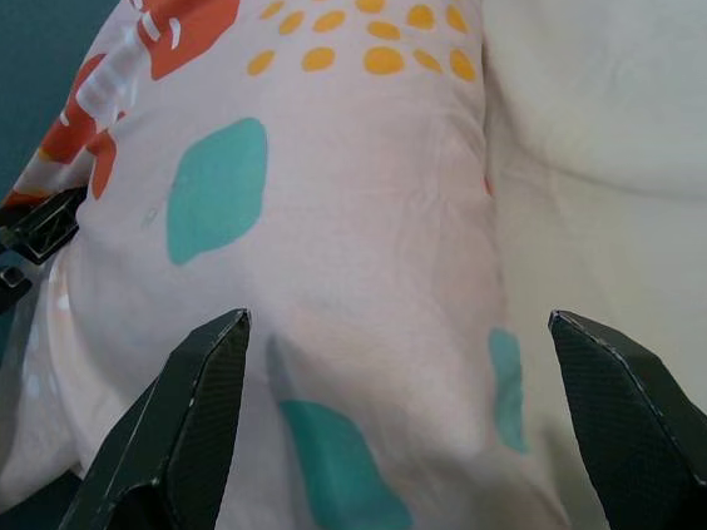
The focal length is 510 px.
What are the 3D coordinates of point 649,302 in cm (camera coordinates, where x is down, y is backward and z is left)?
(1.4, -18.2, -10.7)

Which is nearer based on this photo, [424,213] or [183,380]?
[183,380]

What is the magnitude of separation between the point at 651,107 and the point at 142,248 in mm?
224

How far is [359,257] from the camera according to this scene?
12.9 cm

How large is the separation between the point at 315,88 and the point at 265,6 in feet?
0.248

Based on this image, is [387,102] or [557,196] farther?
[557,196]

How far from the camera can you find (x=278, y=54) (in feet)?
0.602

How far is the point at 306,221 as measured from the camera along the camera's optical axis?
13.6cm

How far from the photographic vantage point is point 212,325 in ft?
0.332

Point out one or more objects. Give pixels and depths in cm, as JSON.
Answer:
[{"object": "pillow", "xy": [336, 252], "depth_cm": 13.0}]

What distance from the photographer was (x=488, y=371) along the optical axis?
0.119 meters

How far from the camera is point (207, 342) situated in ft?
0.301

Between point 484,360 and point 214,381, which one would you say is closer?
point 214,381

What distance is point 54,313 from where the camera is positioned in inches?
8.75

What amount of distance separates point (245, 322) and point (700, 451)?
0.265ft

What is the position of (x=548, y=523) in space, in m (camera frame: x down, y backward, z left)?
(0.058, -0.113, -0.044)

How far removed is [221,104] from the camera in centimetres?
18.4

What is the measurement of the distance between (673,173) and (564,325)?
0.140 meters
